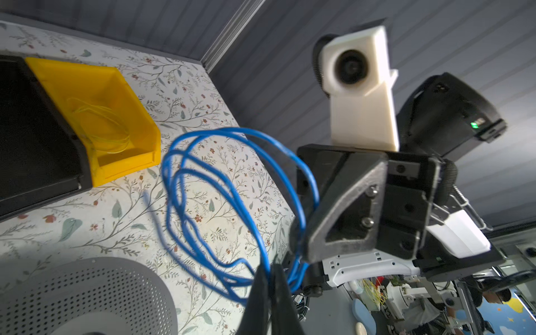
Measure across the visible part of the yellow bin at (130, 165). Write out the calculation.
Real size ~ 12.8 cm
Edge pixels: (68, 124), (132, 89)
Size in the image = sqrt((132 - 68)**2 + (124 - 89)**2) = 73 px
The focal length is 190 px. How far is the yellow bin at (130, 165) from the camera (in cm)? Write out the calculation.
Distance from the camera = focal length * real size / size in the image = 190 * 12.8 / 73 = 33.3 cm
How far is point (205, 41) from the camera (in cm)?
71.1
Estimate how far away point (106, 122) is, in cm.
37.3
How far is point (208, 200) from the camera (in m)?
0.484
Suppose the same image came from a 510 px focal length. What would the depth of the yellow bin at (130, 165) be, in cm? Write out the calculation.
Distance from the camera = focal length * real size / size in the image = 510 * 12.8 / 73 = 89.4 cm
